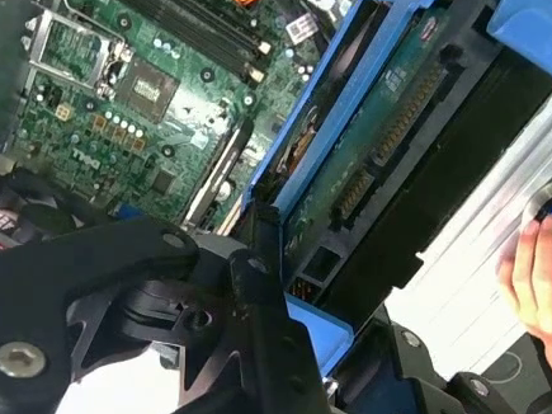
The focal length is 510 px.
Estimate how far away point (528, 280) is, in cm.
44.8
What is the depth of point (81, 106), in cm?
42.7
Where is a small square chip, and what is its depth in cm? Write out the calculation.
Position in the image: (147, 89)
Endpoints: (123, 79), (169, 102)
Span in pixels = √((169 - 123)² + (102 - 79)²) = 51 px
Physical span ≈ 4.2 cm
Depth = focal length × physical span / span in pixels = 510 × 4.2 / 51 = 42.0 cm
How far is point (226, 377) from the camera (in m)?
0.093
